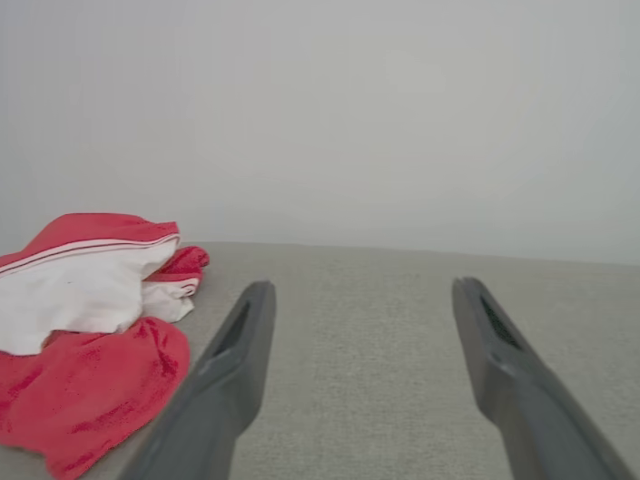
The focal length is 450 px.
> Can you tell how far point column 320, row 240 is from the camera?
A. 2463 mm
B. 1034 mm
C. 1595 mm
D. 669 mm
D
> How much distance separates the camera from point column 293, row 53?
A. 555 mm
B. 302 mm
A
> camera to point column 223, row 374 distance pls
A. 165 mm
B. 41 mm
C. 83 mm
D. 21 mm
C
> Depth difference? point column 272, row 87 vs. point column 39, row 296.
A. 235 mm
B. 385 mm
A
